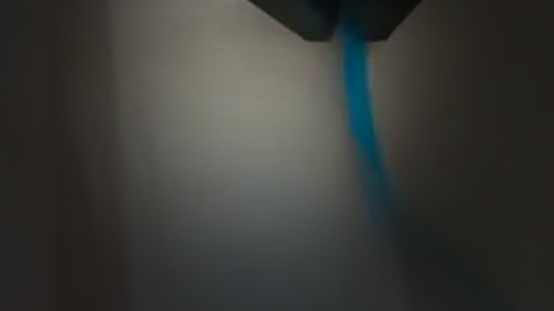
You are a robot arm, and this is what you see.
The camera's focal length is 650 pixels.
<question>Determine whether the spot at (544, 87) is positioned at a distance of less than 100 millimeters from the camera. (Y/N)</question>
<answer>Y</answer>
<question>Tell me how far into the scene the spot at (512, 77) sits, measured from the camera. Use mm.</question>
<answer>84</answer>
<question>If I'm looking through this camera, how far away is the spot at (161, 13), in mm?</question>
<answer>99</answer>
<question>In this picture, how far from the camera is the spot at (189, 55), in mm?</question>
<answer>96</answer>
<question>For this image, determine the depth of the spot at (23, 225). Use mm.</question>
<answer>97</answer>
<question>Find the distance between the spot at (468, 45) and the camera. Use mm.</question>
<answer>86</answer>
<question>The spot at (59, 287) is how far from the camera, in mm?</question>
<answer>94</answer>
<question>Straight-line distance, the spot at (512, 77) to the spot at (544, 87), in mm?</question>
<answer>5</answer>
